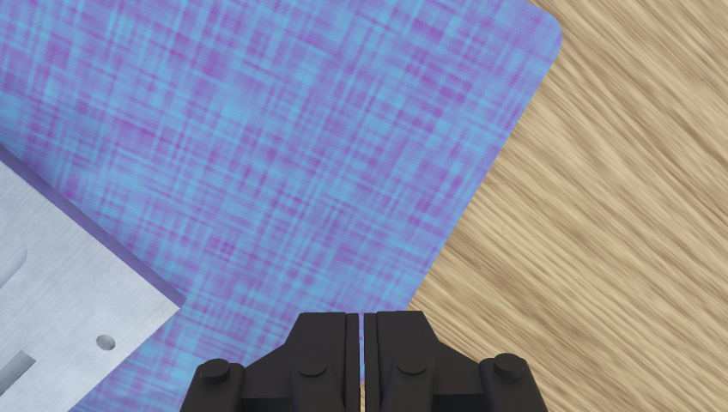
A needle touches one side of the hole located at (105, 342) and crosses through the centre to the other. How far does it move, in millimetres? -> roughly 10 millimeters
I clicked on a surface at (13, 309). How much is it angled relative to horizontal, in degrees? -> roughly 0°
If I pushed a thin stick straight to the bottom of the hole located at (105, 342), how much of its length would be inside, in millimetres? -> roughly 3 millimeters
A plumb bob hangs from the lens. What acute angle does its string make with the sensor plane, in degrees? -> roughly 67°
